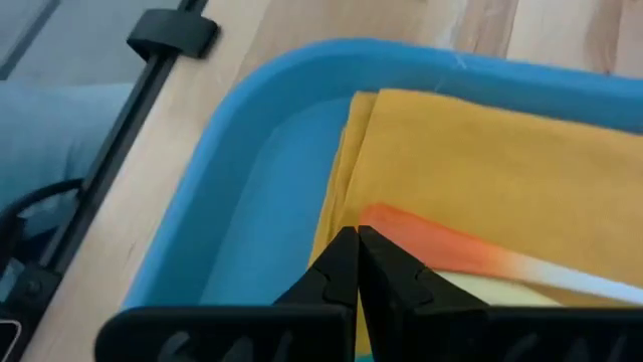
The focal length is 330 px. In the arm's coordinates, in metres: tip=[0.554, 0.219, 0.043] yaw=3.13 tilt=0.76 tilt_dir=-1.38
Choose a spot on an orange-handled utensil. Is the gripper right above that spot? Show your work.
Orange-handled utensil: at (433, 246)
Going straight down, the gripper lands at: (359, 249)
Gap right in the picture ≈ 0.028 m
Gap up in the picture ≈ -0.001 m
Picture right, in the arm's axes = (cos(yaw), sin(yaw)) = (cos(3.13), sin(3.13)) = (-1.000, 0.012)
Picture up, in the arm's axes = (-sin(yaw), cos(yaw)) = (-0.012, -1.000)
Move = gap right × picture right + gap up × picture up = 0.028 × (-1.000, 0.012) + (-0.001) × (-0.012, -1.000) = (-0.028, 0.001) m
Goal = tip + move = (0.554, 0.219) + (-0.028, 0.001) = (0.526, 0.220) m
Length of the move = √((-0.028)² + 0.001²) = 0.028 m
Lined up (within 0.02 m)? 0.028 ≥ 0.02, so no
